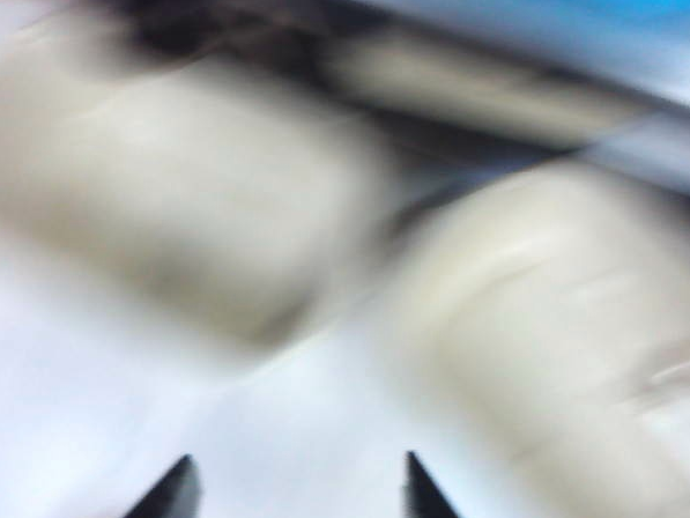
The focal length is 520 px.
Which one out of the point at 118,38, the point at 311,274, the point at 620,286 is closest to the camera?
the point at 620,286

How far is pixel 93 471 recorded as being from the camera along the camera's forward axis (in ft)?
0.829

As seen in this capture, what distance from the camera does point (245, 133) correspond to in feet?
0.839

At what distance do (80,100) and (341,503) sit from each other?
0.237 m

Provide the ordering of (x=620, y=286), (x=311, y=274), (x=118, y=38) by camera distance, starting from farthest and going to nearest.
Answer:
1. (x=118, y=38)
2. (x=311, y=274)
3. (x=620, y=286)

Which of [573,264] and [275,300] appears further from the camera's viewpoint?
[275,300]

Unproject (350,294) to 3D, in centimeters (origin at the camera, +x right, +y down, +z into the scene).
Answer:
(0.3, 1.6, 24.2)

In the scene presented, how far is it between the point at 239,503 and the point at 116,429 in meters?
0.069

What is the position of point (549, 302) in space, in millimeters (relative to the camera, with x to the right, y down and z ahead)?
(87, 18, 223)

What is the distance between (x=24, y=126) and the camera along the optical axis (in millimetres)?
279

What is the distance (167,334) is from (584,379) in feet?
0.619

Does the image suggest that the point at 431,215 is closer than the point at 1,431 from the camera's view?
Yes

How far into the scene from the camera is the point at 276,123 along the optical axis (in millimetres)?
254

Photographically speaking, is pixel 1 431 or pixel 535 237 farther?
pixel 1 431

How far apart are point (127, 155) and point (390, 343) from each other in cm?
16.0

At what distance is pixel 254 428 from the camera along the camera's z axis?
24.2 cm

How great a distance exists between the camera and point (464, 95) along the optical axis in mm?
241

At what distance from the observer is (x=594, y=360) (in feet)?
0.718

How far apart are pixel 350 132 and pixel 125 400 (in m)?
0.167

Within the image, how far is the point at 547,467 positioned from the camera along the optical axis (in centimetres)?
22.0

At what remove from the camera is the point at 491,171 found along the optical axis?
0.236 metres

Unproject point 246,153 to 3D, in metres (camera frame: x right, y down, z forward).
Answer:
(-0.047, -0.051, 0.255)

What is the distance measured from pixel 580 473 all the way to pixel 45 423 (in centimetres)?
24.6
